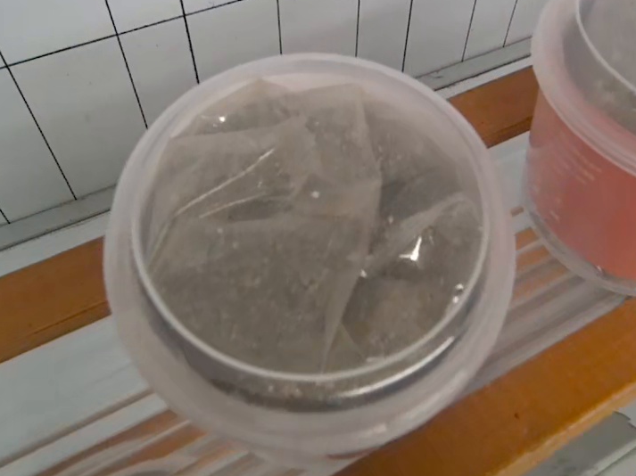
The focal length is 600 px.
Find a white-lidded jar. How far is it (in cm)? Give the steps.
Location: (309, 244)
Opposite edges: (118, 187), (501, 322)
Size in the image = sqrt((501 - 118)**2 + (322 - 187)**2) = 406 px
Physical size ~ 7.7 cm
Depth = focal length * physical size / size in the image = 600 * 7.7 / 406 = 11.4 cm
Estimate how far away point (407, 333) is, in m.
0.103
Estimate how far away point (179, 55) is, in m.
0.474
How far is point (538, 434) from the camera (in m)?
0.147
